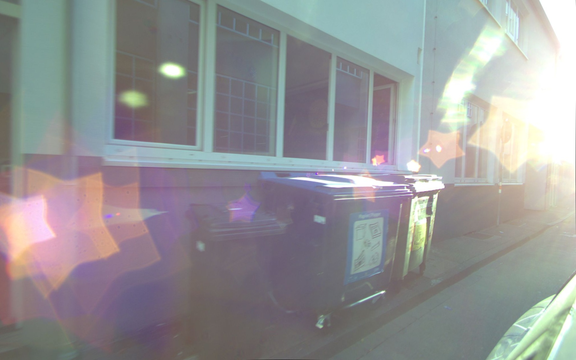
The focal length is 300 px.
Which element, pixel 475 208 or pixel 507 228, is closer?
pixel 475 208

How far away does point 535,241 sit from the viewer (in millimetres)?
7085

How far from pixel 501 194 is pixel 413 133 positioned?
5075 millimetres

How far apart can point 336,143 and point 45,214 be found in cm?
324

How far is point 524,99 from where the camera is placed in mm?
9790

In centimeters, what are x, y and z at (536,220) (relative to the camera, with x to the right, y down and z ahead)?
(829, 137, 980)

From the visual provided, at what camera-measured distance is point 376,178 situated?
3334mm

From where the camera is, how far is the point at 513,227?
8.03m

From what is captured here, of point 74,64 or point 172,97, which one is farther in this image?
point 172,97

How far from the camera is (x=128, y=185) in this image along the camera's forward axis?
7.43ft

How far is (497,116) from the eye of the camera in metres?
8.18

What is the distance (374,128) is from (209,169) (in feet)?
13.0

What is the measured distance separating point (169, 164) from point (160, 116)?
1.84ft

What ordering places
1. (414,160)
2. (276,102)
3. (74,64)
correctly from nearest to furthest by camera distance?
(74,64) < (276,102) < (414,160)

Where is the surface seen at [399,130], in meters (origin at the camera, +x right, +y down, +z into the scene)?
(2.08, -0.80, 5.35)

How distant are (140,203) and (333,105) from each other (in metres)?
2.81

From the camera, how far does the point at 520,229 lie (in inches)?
307

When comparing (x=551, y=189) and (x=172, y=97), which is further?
(x=551, y=189)

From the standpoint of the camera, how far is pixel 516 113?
362 inches

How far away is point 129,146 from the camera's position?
2.51 m

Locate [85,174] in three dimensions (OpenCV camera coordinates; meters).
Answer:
(-1.38, -0.02, 2.06)

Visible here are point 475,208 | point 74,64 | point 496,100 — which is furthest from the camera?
point 496,100

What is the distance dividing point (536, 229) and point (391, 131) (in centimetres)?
591
